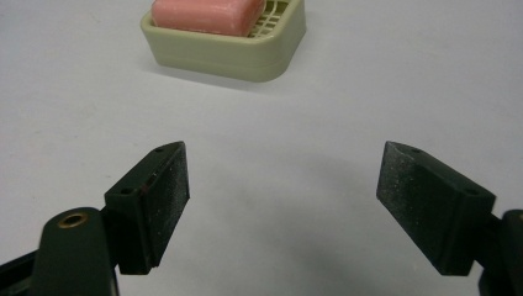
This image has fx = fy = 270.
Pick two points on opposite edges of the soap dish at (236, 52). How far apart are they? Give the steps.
Real span ~ 12.5 cm
Edges: (152, 51), (303, 37)
Span in the image = sqrt((303 - 152)**2 + (51 - 37)**2) = 152 px
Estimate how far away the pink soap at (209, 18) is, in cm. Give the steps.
Real span ~ 8.1 cm
Edges: (152, 18), (257, 18)
Span in the image = 257 - 152 = 105 px
Distance = focal length * real span / span in the image = 270 * 8.1 / 105 = 20.8 cm
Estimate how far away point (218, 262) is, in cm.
13.5
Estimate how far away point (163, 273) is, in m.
0.136
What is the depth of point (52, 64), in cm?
25.9
